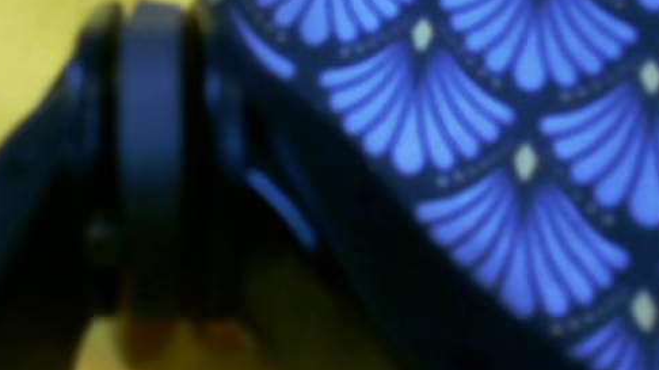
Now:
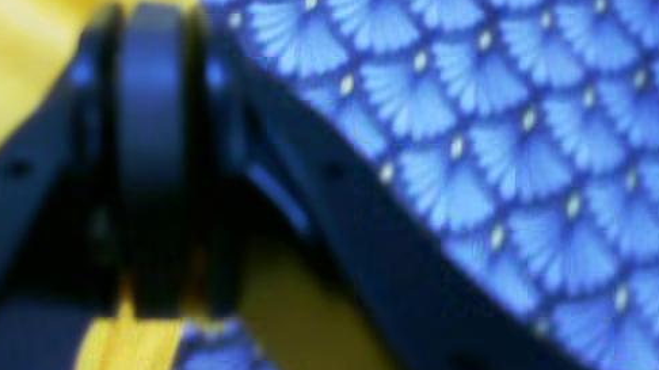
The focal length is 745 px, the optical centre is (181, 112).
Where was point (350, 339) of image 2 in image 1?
on the gripper
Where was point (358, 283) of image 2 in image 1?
on the gripper
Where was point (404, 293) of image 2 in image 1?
on the gripper
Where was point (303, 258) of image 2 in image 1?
on the gripper
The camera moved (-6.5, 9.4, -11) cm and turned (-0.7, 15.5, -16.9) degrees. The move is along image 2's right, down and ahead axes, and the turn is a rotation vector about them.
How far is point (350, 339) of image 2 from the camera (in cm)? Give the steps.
Same point in image 1: it moves with the camera, so can't triangulate
Estimated depth ≈ 6.8 cm
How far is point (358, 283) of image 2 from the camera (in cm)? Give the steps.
Same point in image 1: it moves with the camera, so can't triangulate
Estimated depth ≈ 6.6 cm
